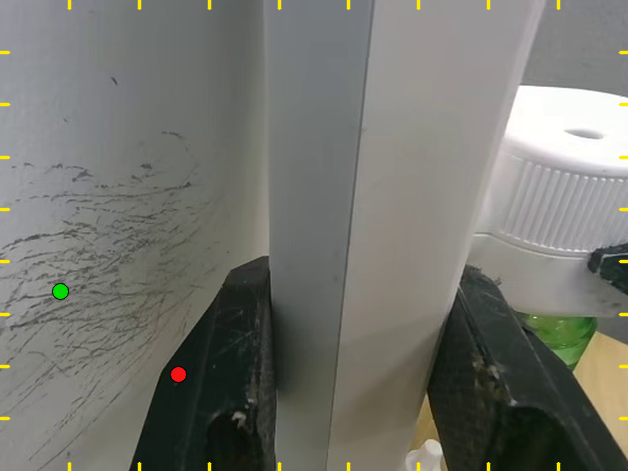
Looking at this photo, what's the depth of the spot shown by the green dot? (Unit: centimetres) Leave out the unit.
9.5

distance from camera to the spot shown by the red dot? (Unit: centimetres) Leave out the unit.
6.3

